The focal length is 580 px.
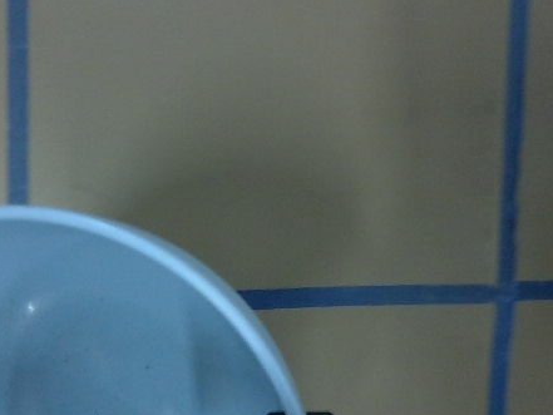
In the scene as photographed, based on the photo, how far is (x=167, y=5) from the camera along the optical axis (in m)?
0.277

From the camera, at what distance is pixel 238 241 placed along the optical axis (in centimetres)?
28.1

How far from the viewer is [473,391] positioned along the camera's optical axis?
292 millimetres

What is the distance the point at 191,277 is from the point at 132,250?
20 millimetres

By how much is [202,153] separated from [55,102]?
2.84 inches

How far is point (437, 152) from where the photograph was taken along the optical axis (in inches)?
11.42

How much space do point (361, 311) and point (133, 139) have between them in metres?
0.138

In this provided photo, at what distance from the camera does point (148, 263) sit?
0.173 meters

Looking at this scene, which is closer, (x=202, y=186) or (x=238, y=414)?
(x=238, y=414)

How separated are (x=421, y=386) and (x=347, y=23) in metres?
0.182

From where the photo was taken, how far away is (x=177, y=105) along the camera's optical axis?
0.911ft

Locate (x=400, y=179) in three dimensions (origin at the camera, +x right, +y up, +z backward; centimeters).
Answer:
(6.1, 1.3, -28.8)

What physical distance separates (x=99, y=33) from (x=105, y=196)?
2.99 inches

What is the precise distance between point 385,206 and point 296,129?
0.188 ft

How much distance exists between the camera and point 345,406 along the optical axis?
28.5 centimetres

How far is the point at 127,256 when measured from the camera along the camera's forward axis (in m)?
0.171

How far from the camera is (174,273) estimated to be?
177mm

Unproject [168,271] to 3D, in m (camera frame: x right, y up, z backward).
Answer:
(-0.033, -0.020, -0.176)

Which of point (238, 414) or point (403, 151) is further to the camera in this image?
point (403, 151)

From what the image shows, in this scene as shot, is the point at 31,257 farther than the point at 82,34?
No

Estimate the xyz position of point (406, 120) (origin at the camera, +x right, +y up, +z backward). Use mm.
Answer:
(63, 42, -289)
